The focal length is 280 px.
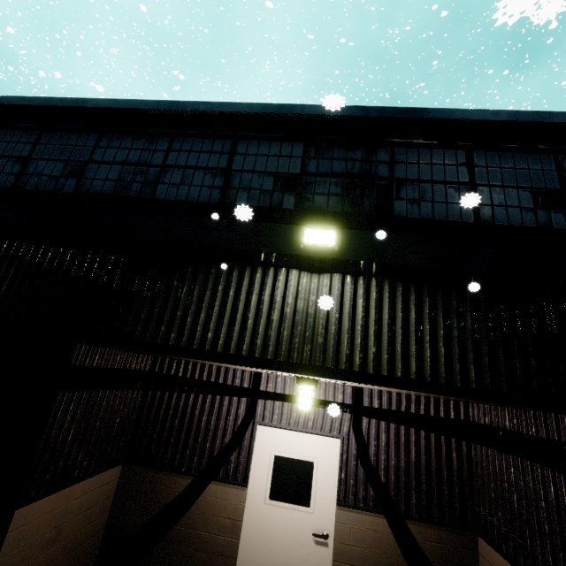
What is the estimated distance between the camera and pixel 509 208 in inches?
164

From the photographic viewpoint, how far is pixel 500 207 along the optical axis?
4.18m

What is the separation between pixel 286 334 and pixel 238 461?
2.93 meters

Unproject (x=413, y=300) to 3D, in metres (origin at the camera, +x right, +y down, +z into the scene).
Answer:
(1.70, 0.22, 3.68)

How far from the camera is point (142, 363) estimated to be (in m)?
5.42

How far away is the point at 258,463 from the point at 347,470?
1.53 m

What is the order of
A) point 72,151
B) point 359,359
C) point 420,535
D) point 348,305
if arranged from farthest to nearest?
point 72,151
point 420,535
point 348,305
point 359,359

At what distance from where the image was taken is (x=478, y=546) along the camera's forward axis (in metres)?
4.34

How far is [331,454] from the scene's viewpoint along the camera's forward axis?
4938mm

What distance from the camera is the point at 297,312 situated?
12.3 ft

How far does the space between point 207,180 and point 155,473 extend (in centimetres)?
522

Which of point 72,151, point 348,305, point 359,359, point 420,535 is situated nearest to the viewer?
point 359,359

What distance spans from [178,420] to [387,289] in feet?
14.6

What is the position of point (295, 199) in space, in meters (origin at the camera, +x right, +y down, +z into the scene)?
(0.20, -1.33, 4.52)

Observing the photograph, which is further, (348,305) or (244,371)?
(244,371)

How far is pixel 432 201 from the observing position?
4.30 m

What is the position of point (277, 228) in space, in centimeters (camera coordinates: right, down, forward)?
(-9, -81, 420)

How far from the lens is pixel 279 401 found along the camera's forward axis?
5.27 metres

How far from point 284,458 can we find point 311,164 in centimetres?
511

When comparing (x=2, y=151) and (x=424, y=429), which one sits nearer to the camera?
(x=424, y=429)

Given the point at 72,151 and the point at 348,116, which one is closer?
the point at 348,116

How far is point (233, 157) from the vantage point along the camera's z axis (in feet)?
16.1

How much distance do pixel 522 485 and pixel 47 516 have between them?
6146 millimetres
